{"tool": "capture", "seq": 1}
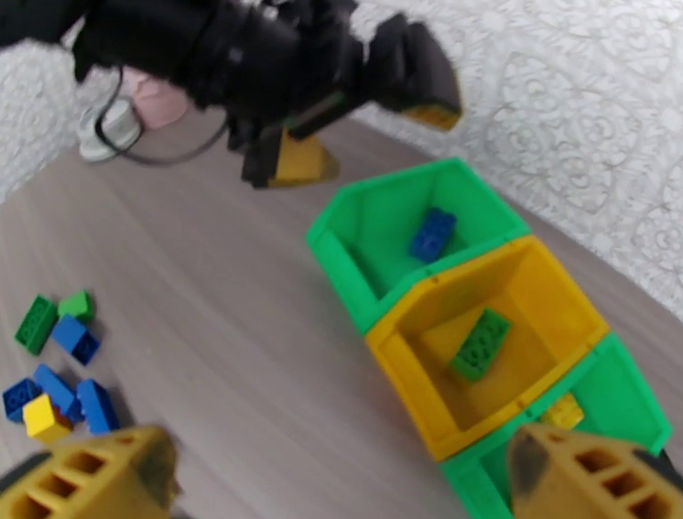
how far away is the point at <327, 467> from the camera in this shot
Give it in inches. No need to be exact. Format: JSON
{"answer_in": 11}

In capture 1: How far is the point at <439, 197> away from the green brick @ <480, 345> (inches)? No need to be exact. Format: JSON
{"answer_in": 7}

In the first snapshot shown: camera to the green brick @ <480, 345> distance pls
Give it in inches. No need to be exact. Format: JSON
{"answer_in": 12}

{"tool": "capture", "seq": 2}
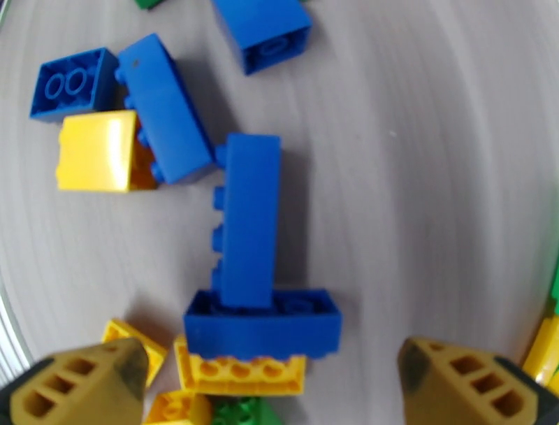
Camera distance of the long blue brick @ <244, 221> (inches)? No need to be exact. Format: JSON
{"answer_in": 4}

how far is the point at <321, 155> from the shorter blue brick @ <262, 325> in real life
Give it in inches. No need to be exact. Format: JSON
{"answer_in": 3}

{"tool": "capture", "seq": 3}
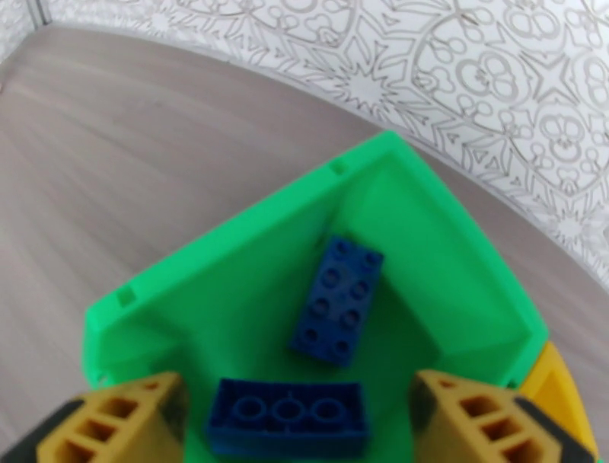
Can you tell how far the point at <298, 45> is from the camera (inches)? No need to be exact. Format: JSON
{"answer_in": 9}

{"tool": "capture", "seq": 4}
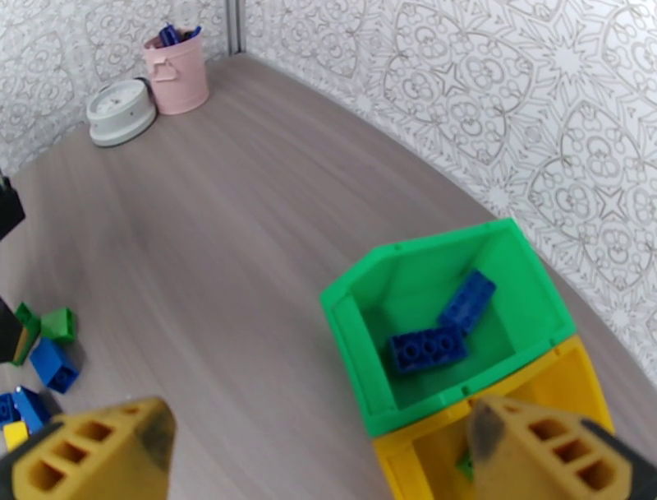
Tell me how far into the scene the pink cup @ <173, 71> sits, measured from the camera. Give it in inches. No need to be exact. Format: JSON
{"answer_in": 15}

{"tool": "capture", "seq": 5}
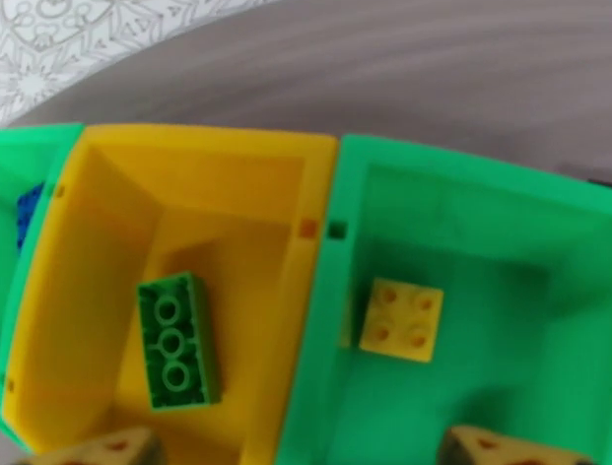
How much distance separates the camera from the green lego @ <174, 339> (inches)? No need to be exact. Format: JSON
{"answer_in": 7}

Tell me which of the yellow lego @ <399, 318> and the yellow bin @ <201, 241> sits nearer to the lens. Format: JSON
{"answer": "yellow lego"}

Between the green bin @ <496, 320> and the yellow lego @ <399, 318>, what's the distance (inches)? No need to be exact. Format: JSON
{"answer_in": 2}

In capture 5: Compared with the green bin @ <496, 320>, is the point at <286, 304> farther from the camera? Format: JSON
{"answer": false}

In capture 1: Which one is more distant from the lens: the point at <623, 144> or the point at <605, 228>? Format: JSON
{"answer": "point at <605, 228>"}

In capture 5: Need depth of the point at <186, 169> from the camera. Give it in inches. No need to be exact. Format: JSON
{"answer_in": 7}

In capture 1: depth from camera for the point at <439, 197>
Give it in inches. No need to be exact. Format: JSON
{"answer_in": 16}

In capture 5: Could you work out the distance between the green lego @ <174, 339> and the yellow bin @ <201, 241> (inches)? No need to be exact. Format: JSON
{"answer_in": 2}

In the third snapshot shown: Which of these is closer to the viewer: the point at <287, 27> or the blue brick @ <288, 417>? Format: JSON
{"answer": "blue brick @ <288, 417>"}

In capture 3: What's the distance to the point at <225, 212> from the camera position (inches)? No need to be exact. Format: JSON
{"answer_in": 8}

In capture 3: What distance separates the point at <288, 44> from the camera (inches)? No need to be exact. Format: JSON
{"answer_in": 9}

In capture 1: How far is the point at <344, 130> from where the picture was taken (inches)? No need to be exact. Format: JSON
{"answer_in": 22}

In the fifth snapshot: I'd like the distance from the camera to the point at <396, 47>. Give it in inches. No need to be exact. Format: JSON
{"answer_in": 10}

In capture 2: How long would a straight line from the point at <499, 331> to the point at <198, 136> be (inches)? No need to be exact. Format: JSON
{"answer_in": 9}

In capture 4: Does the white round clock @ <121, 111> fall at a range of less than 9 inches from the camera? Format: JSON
{"answer": false}

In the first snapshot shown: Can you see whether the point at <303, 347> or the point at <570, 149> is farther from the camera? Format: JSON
{"answer": "point at <570, 149>"}

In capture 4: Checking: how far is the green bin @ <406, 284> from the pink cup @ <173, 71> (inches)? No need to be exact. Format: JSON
{"answer_in": 16}

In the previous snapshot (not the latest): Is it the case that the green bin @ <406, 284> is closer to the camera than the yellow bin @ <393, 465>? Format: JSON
{"answer": false}

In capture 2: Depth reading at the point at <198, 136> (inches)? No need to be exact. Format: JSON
{"answer_in": 4}

